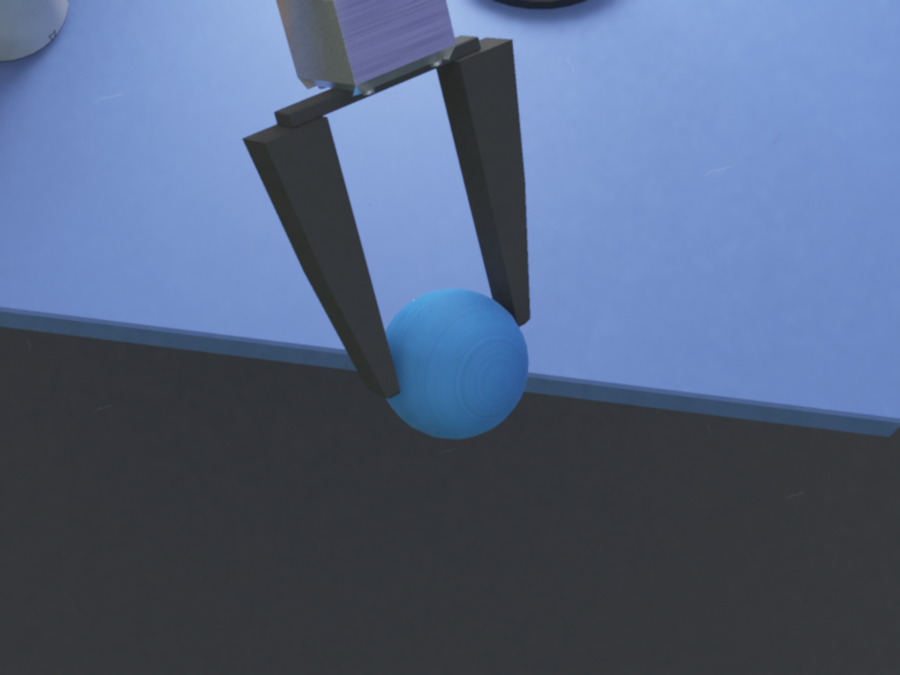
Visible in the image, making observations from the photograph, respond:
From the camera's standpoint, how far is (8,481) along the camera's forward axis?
142.0 centimetres

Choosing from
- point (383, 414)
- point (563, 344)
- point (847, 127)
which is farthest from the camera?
point (383, 414)

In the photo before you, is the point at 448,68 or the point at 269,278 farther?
the point at 269,278

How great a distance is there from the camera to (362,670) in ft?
4.462

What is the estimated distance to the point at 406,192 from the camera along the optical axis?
31.71 inches

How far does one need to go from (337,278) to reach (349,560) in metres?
0.875

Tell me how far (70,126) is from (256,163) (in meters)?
0.314

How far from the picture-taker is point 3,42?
2.652ft

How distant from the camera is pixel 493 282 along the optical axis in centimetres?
62.6

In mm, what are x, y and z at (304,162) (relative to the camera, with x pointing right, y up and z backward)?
(-56, 68, -540)

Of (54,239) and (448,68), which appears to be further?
(54,239)

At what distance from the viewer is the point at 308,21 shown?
539 mm

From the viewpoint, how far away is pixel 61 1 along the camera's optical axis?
82.7cm

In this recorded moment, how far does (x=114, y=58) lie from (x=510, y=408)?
14.85 inches

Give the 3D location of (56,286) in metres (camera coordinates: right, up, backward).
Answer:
(-0.220, 0.028, -0.781)

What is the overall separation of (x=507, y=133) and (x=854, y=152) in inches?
12.18

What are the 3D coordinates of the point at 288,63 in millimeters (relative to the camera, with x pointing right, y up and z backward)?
(-97, 164, -834)

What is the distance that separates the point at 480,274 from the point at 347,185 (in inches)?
3.71

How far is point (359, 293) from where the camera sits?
0.569 meters

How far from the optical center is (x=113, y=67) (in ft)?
2.727

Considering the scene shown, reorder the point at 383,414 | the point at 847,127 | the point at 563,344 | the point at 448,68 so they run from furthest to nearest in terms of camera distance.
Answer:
the point at 383,414, the point at 847,127, the point at 563,344, the point at 448,68

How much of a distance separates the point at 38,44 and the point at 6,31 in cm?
2.7
